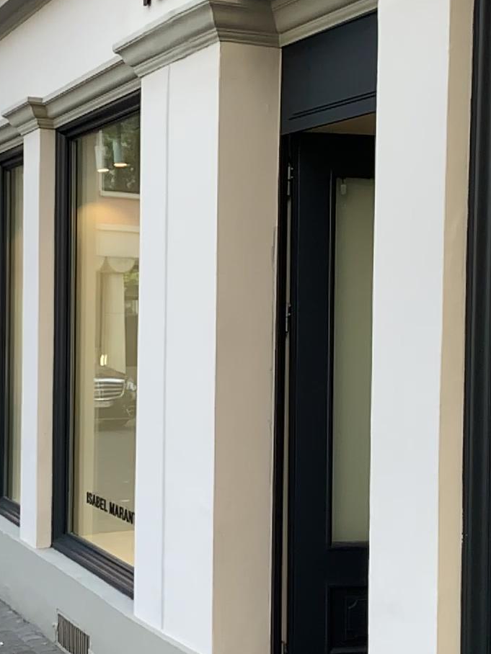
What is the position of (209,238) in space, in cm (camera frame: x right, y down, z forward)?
(-13, -32, 412)

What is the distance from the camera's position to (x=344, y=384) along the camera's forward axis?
13.7 ft

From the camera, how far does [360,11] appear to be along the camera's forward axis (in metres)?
3.75

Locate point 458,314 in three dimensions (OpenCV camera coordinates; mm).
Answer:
(545, -32, 2969)

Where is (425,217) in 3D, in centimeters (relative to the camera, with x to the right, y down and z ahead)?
(47, -29, 305)

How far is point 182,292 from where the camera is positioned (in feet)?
14.2

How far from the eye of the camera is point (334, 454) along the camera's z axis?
13.7 ft

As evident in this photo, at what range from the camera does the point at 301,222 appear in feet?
13.9

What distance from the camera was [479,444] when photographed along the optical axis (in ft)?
9.76

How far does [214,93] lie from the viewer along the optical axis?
13.5ft

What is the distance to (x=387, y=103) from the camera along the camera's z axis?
309cm

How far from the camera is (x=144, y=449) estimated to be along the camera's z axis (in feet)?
15.2
